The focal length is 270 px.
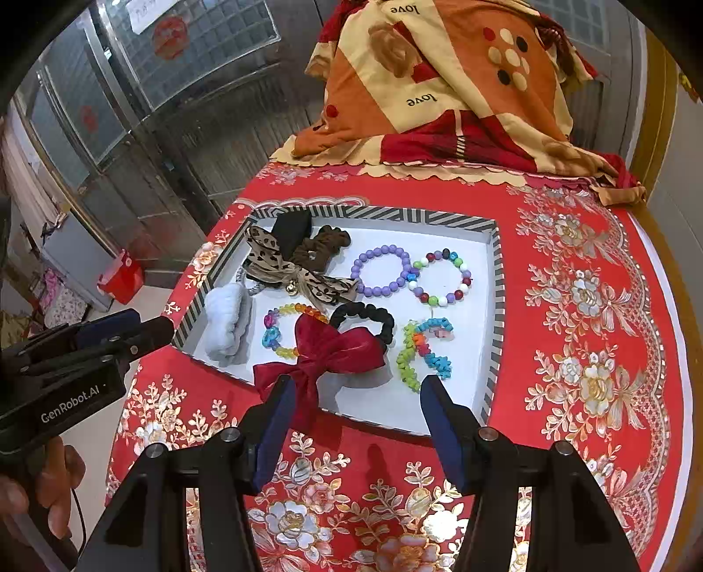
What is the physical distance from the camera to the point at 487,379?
19.3 cm

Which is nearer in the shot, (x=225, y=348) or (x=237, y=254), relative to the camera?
(x=225, y=348)

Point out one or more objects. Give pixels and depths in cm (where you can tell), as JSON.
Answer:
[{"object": "white fluffy scrunchie", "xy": [226, 324], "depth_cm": 25.3}, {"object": "multicolour bead bracelet", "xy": [441, 276]}, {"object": "floral red tablecloth", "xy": [585, 308], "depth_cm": 21.8}, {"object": "black scrunchie", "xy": [386, 318], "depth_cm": 25.0}, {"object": "leopard bow", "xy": [298, 270], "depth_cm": 28.9}, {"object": "colourful spiky coil", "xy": [421, 347], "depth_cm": 23.1}]

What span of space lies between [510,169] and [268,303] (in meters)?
0.431

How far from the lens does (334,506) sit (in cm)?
18.4

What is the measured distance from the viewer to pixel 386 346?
24.2cm

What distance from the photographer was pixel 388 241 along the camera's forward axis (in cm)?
31.3

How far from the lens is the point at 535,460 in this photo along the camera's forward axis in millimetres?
61

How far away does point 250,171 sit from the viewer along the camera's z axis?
86.3 centimetres

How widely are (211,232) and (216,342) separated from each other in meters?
0.246

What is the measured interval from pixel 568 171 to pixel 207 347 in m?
0.599

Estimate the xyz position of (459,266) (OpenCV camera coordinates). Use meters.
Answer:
(0.112, -0.048, 0.270)

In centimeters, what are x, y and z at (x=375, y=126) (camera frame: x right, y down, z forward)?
(3.9, -35.1, 42.5)

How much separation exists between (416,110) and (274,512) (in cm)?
62.1

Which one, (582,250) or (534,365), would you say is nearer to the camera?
(534,365)

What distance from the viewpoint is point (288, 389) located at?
0.110 metres

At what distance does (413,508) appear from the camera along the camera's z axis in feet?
0.562

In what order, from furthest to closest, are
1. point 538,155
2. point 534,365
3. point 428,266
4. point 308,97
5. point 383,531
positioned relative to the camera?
point 308,97 → point 538,155 → point 428,266 → point 534,365 → point 383,531
